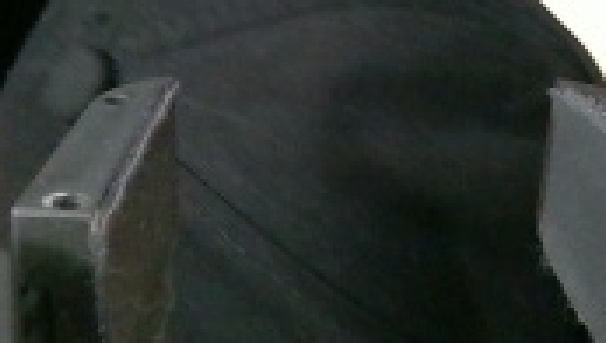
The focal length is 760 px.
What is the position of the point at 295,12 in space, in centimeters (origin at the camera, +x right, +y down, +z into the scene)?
(-0.1, -3.2, 14.9)

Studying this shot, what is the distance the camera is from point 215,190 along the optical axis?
0.142m

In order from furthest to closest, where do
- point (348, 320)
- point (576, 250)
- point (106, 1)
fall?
point (106, 1)
point (348, 320)
point (576, 250)

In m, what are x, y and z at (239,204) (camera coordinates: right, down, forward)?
(-0.012, 0.006, 0.141)

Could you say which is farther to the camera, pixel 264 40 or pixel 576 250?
pixel 264 40

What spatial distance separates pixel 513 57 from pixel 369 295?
0.202 ft

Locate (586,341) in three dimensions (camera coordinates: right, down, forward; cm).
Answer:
(5.7, 3.3, 15.8)

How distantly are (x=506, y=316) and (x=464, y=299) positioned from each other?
11 mm

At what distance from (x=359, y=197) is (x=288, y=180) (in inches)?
0.52

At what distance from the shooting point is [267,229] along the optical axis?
13.9 centimetres

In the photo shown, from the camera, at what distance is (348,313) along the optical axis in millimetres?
139

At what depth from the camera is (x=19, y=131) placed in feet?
0.547

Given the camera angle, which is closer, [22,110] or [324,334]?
[324,334]

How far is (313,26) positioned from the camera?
14.7cm

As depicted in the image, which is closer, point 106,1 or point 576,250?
point 576,250

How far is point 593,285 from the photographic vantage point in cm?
9.4

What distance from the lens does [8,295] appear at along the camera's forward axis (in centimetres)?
6.6

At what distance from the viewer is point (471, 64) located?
0.510 ft

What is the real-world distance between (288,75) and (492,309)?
0.193 feet

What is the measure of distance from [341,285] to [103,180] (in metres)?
0.070

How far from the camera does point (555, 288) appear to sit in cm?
15.7

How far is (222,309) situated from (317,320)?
1.8 cm

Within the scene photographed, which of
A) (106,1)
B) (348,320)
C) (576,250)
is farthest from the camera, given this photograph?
(106,1)
